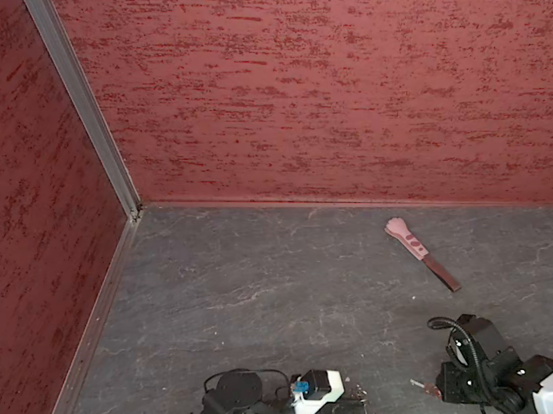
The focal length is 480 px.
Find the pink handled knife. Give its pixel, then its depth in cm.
(396, 227), 115.3 cm
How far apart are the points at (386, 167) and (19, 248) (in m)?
0.773
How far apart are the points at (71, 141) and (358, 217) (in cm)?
65.7
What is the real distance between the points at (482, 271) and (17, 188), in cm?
93.9
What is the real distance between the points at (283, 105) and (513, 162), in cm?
56.4
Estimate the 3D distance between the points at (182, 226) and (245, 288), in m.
0.263
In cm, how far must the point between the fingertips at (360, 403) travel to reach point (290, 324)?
33.4
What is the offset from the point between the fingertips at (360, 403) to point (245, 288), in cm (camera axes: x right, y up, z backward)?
-24.5, 14.5, -35.8
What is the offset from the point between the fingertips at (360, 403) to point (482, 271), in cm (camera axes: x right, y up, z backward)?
29.5, 18.1, -39.6
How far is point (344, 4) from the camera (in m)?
0.880
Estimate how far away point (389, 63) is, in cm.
96.8
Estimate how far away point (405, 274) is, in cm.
110.4
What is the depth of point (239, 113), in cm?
106.3
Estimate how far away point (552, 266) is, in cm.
112.9
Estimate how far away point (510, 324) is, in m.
1.021
